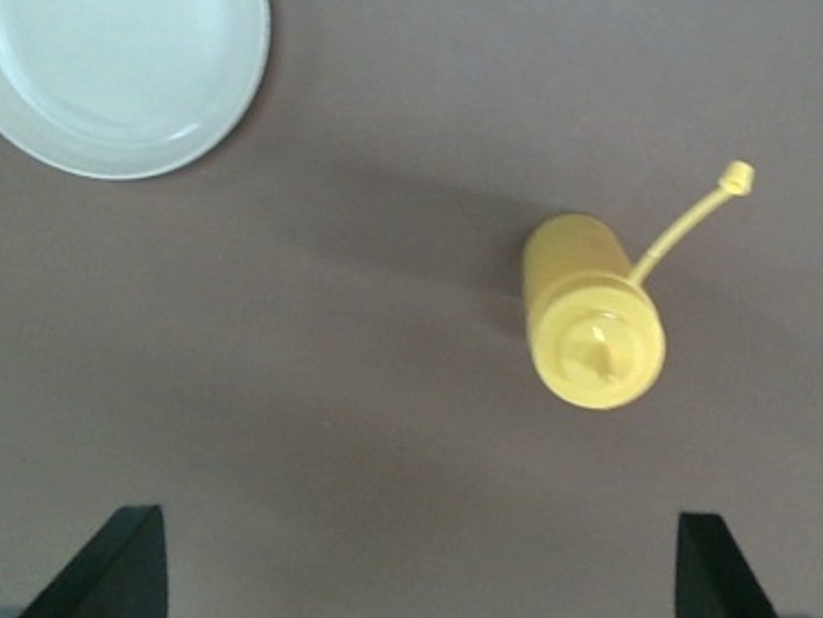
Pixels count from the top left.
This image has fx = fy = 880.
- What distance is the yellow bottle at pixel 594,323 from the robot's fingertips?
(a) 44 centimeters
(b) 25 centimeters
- (b)
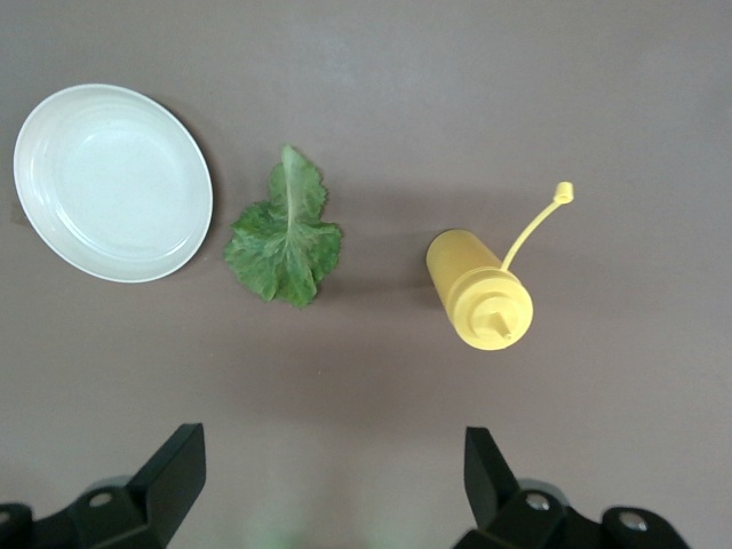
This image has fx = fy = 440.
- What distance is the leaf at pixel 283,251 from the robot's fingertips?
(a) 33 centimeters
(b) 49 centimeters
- (a)
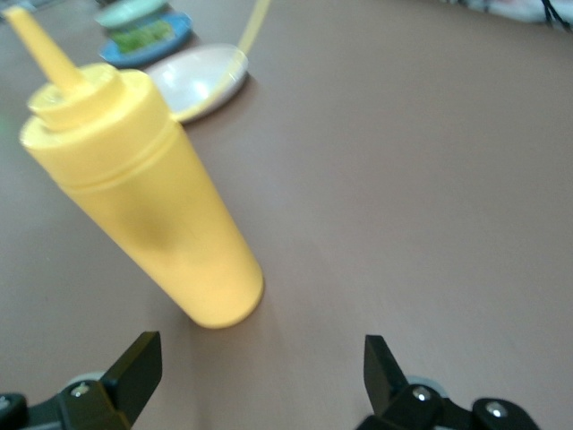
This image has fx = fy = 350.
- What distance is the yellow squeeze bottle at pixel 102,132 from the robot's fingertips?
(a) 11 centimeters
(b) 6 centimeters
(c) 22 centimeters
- (a)
